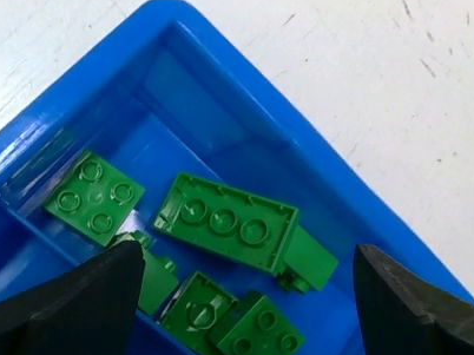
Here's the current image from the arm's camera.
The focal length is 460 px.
1. Suppose I mirror this picture across its vertical axis. Would the green block @ x=94, y=197 then appear on the right or left? Return JSON.
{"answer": "right"}
2. Taking x as the pixel column, increasing rightward, which object would argmax over x return: the green block @ x=94, y=197 or the green brick @ x=245, y=227? Return JSON.
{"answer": "the green brick"}
3. To shove the blue tray @ x=165, y=99 toward the middle of the image, which side of it do you press on, left or right? Return JSON.
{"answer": "left"}
